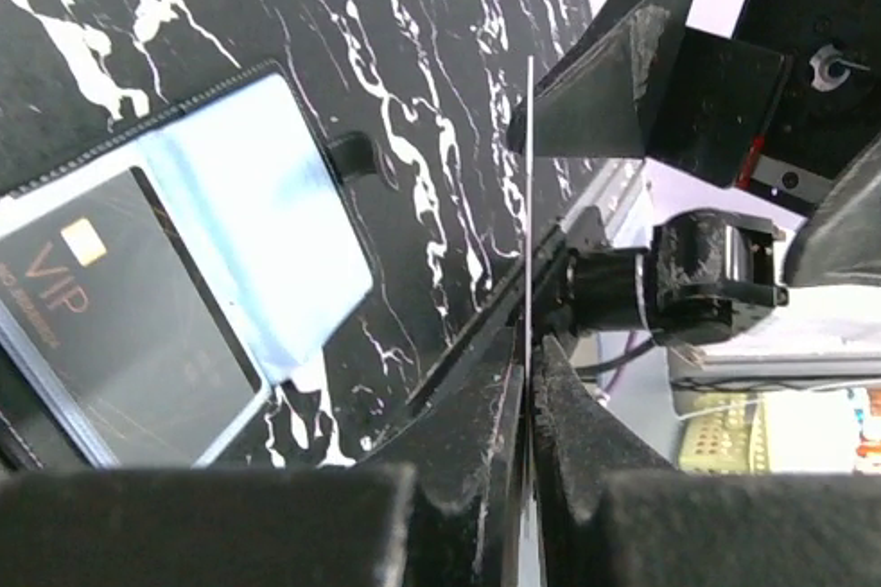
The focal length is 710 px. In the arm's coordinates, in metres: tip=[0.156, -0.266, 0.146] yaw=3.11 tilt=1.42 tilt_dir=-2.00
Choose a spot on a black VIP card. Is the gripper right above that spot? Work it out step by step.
Black VIP card: at (110, 336)
Going straight down, the gripper lands at: (121, 372)
Error right in the image ≈ -0.005 m
Error up in the image ≈ 0.010 m
Image right, in the arm's axes = (cos(yaw), sin(yaw)) = (cos(3.11), sin(3.11)) = (-1.000, 0.032)
Image up, in the arm's axes = (-sin(yaw), cos(yaw)) = (-0.032, -1.000)
Move = error right · image right + error up · image up = -0.005 · (-1.000, 0.032) + 0.010 · (-0.032, -1.000) = (0.005, -0.010) m
Goal = tip + move = (0.156, -0.266) + (0.005, -0.010) = (0.161, -0.276) m
Distance to move = √(0.005² + (-0.010)²) = 0.011 m
Lined up (within 0.02 m)? 0.011 < 0.02, so yes
